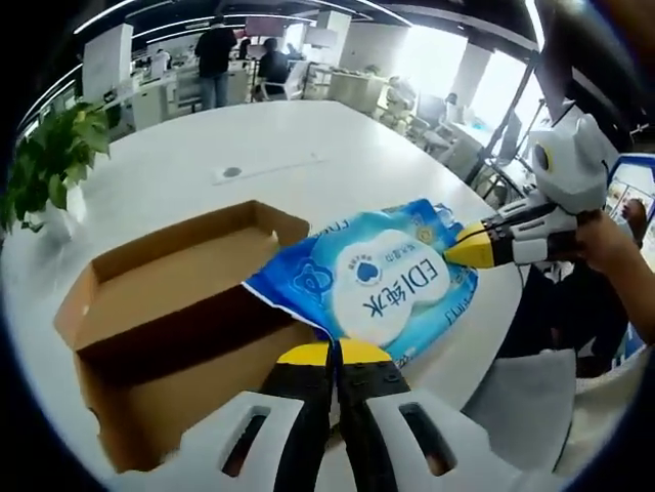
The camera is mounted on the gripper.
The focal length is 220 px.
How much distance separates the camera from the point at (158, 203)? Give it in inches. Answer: 12.6 in.
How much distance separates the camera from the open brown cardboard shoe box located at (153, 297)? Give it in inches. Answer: 6.9 in.
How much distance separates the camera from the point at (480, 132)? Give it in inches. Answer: 83.0 in.
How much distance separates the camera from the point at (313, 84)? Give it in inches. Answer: 142.1 in.
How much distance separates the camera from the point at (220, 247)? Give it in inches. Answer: 10.5 in.
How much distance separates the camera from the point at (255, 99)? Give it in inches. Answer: 88.5 in.
